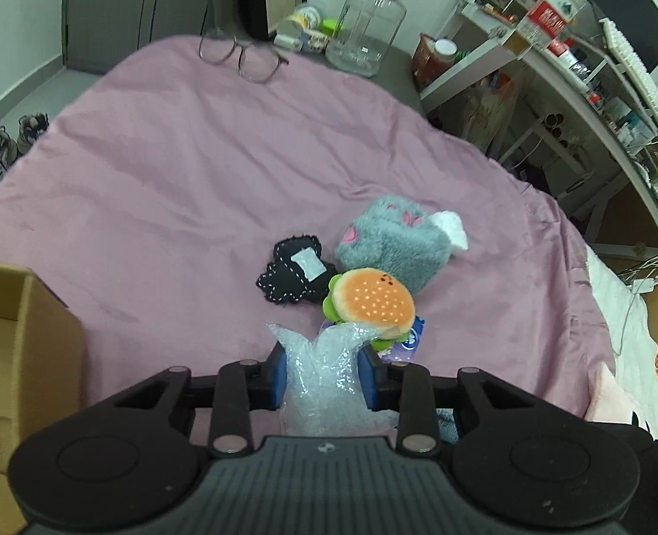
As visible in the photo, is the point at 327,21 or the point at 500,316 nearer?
the point at 500,316

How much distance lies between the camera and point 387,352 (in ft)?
0.741

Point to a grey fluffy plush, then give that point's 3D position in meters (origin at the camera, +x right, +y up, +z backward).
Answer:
(389, 243), at (0.045, 0.018, -0.236)

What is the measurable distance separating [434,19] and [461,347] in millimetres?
902

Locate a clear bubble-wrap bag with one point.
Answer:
(328,373)

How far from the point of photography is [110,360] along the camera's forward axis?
0.174 m

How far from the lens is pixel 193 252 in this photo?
0.236m

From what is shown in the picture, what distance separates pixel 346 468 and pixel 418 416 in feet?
0.085

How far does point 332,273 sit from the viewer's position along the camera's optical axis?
26.0 centimetres

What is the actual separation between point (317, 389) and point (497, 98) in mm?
875

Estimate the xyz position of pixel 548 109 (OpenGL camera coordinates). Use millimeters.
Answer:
(627, 453, -681)

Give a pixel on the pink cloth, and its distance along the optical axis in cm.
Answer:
(176, 178), 25.9 cm

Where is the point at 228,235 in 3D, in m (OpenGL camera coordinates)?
(-0.081, 0.026, -0.254)

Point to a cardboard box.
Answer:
(21, 339)

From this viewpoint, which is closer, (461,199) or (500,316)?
(500,316)

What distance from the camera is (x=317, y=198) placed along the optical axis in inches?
12.09

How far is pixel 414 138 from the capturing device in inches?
16.33

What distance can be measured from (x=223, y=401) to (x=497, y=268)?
0.368m

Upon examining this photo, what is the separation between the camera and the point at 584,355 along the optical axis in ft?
1.179

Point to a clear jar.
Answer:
[365,31]

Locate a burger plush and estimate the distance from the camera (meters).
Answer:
(371, 304), 0.209 meters

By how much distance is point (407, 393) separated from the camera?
0.278 ft

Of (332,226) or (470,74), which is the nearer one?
(332,226)
